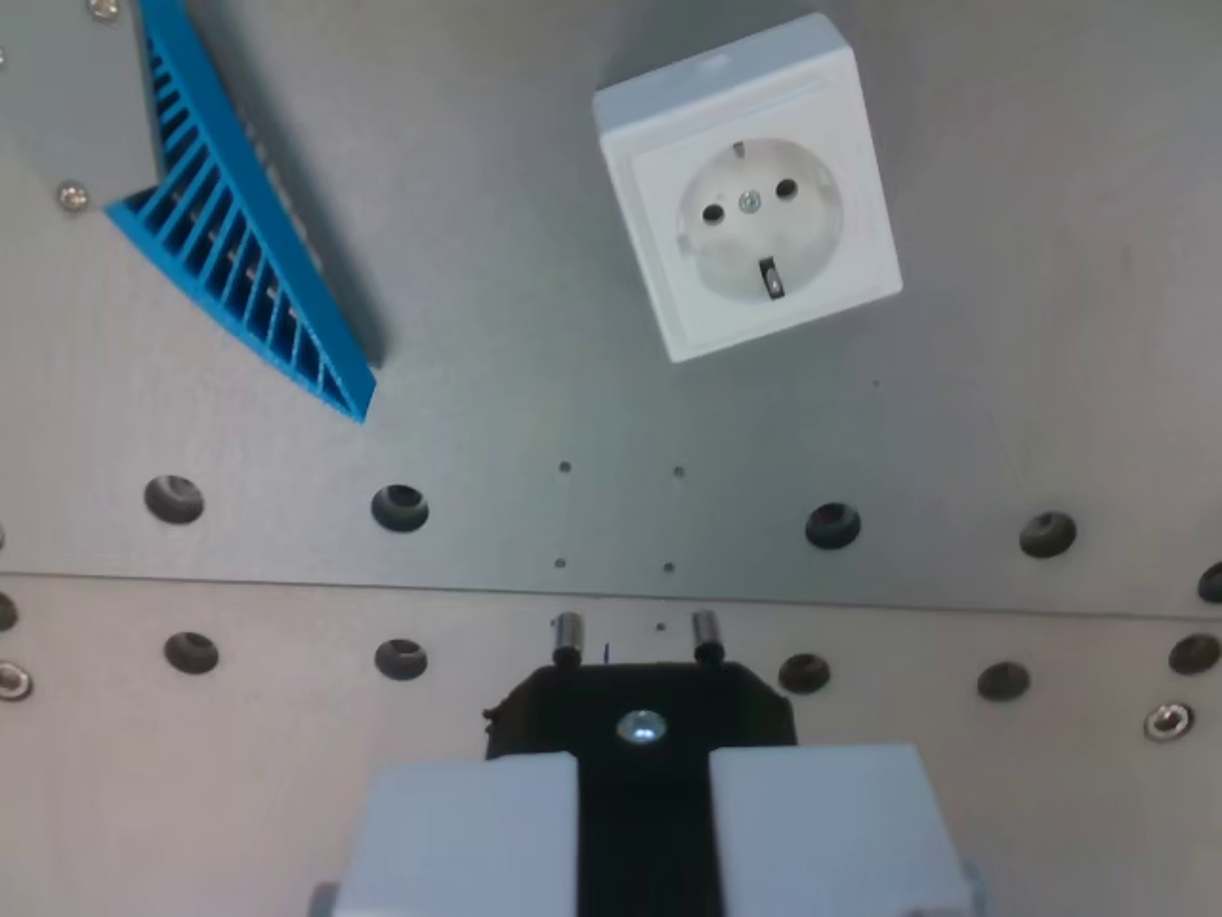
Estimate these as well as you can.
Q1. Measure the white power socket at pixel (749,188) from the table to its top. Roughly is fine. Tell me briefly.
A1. It's 0.05 m tall.

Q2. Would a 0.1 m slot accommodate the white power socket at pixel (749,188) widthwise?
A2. yep

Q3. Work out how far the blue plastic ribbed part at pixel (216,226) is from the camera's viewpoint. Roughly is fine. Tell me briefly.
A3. 0.31 m, roughly.

